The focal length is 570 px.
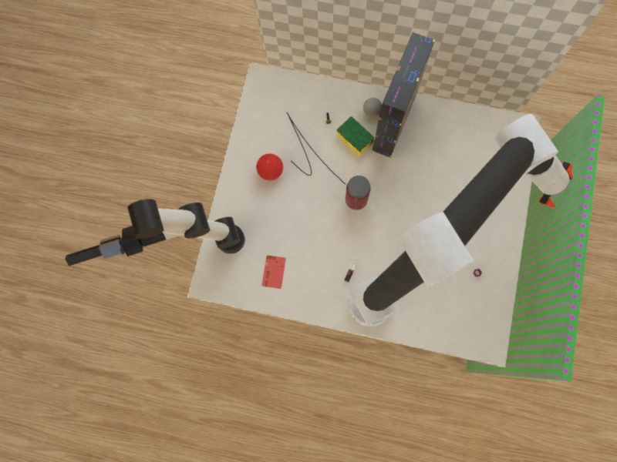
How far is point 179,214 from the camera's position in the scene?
4.025 ft

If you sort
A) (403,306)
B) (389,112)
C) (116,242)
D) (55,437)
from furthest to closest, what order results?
(55,437) > (403,306) > (389,112) > (116,242)

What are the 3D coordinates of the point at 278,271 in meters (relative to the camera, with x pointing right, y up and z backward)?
(-0.080, -0.109, -1.531)

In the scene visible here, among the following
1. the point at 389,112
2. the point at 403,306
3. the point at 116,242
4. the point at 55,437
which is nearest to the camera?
the point at 116,242

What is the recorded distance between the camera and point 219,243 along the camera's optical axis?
1435mm

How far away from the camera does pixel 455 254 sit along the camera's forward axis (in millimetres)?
906

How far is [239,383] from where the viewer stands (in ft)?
7.316

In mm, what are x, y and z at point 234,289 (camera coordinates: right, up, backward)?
(-200, -158, -1524)

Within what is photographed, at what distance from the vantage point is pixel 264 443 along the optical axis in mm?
2177

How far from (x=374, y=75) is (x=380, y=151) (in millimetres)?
418

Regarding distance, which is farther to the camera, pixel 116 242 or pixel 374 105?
pixel 374 105

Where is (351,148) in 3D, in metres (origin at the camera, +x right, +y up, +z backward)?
(0.120, 0.232, -1.593)

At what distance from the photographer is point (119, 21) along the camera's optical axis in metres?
2.603

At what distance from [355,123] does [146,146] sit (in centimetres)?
122.0

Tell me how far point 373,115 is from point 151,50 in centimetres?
140.7

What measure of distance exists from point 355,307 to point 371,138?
1.532 feet

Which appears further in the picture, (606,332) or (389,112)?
(606,332)

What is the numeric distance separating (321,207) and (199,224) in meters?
0.414

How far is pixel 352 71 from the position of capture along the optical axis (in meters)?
1.883

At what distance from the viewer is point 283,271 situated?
1531 mm

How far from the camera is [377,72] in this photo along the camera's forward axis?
1852mm

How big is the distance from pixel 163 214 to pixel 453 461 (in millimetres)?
1568
